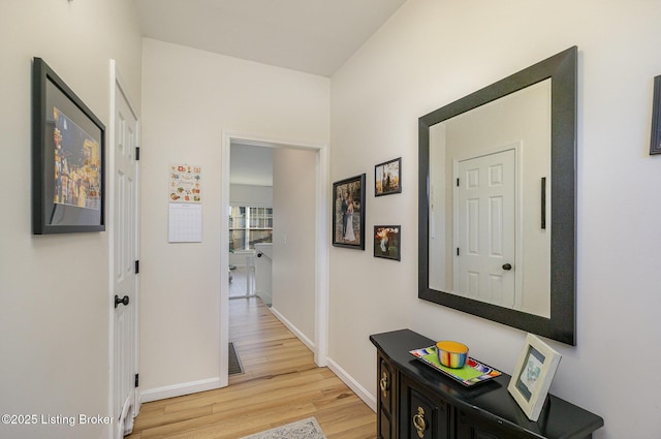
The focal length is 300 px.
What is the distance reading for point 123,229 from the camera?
1800 mm

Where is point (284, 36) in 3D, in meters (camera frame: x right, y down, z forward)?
(-0.36, -1.41, 2.35)

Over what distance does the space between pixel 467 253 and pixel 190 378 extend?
2.35 metres

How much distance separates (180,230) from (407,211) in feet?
5.82

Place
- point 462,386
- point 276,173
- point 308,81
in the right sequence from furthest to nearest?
1. point 276,173
2. point 308,81
3. point 462,386

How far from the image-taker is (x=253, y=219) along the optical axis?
9719 millimetres

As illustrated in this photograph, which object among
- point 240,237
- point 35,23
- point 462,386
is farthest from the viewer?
point 240,237

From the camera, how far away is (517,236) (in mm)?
1274

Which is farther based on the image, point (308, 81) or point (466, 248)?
point (308, 81)

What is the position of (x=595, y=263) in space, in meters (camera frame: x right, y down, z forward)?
(0.91, 0.15, 1.04)

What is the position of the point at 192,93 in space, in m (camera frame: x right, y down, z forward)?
(-1.14, -1.04, 2.51)

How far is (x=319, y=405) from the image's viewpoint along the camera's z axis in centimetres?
230

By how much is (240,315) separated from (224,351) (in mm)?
1978

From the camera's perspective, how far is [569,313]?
3.55ft

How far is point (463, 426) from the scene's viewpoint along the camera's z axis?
1104mm

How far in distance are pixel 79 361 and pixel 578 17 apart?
2.18 m

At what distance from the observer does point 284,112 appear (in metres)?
2.83

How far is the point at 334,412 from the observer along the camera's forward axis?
2.21 metres

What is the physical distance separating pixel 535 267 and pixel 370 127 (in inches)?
60.2

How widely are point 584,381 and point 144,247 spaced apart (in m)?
2.66

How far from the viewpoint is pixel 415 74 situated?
188 cm

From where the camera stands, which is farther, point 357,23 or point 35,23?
point 357,23
